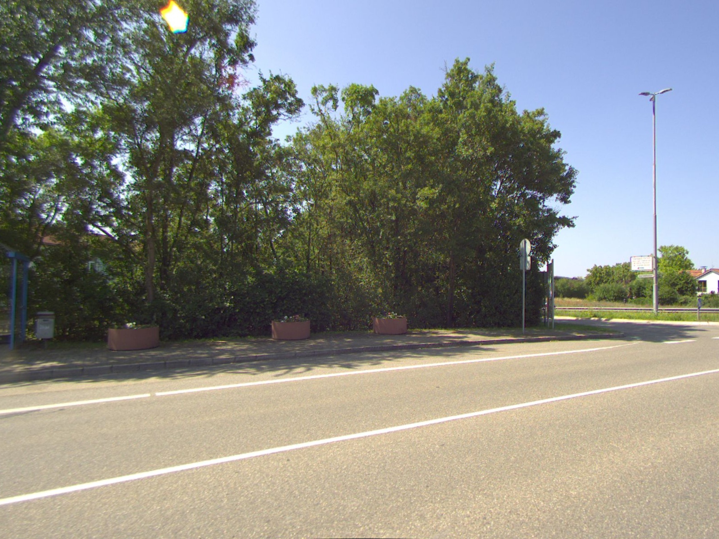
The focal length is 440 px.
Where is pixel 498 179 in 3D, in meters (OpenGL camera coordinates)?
(6.68, 4.13, -21.11)

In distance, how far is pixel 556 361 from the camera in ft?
29.8

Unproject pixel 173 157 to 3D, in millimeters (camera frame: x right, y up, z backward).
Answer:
(-5740, 3319, -13767)

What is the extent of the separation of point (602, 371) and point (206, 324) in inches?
424

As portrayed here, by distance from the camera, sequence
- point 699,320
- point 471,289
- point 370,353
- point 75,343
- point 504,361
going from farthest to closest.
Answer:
1. point 699,320
2. point 471,289
3. point 75,343
4. point 370,353
5. point 504,361

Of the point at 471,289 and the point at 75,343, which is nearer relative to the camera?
the point at 75,343

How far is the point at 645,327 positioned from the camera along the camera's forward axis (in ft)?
61.0

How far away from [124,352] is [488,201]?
41.7 feet

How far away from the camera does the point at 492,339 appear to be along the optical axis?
553 inches

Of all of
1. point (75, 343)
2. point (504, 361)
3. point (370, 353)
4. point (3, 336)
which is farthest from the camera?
point (3, 336)

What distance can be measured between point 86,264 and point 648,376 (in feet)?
60.4

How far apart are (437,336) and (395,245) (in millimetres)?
6781

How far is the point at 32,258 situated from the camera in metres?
15.5

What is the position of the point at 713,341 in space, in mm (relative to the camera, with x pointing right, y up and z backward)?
(10404, -2042, -12805)

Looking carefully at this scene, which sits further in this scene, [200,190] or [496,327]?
[496,327]

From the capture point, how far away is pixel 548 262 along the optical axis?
61.9ft

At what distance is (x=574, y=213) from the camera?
2227 cm

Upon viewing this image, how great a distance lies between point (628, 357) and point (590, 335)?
5792mm

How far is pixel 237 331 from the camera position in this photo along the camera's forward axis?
1437cm

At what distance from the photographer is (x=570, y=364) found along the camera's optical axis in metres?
8.65

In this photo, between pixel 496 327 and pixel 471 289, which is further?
pixel 471 289

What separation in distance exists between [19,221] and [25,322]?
3616mm

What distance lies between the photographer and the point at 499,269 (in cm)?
1941
